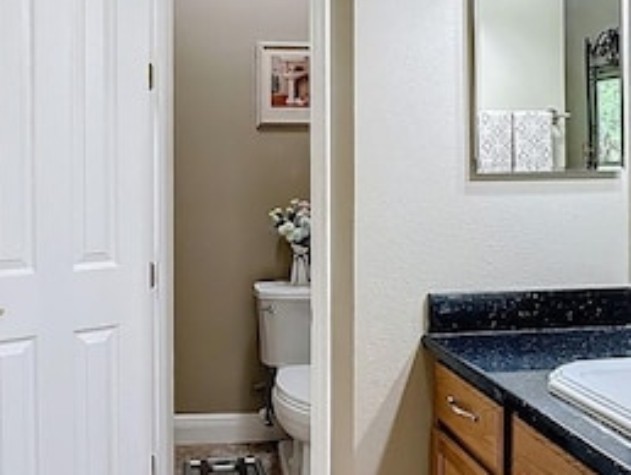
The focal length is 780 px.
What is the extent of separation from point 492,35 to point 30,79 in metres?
1.19

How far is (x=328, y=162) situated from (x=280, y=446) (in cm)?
186

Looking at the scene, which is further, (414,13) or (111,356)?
(111,356)

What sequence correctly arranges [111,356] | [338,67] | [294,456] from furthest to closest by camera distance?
[294,456], [111,356], [338,67]

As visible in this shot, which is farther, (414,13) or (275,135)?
(275,135)

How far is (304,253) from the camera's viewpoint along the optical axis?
3.33 metres

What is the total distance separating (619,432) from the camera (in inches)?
50.7

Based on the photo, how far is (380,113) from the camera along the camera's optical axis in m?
1.87

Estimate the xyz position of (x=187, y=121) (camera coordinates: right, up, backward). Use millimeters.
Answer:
(-568, 513, -3346)

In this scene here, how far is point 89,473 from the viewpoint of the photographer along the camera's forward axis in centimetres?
222

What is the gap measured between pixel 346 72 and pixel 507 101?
41 cm

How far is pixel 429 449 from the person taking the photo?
1.97 m

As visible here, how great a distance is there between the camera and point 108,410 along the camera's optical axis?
2248mm

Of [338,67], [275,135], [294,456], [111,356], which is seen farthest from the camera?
[275,135]

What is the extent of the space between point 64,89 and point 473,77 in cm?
108

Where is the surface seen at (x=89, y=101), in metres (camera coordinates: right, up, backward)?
(-0.64, 0.38, -2.12)

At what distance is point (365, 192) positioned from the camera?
1879 millimetres

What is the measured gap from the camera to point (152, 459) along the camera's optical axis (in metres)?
2.39

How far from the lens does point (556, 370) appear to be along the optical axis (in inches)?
62.7

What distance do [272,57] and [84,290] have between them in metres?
1.63

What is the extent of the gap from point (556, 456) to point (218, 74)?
2.41 metres

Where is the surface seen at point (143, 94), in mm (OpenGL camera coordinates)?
(-508, 421, -2218)
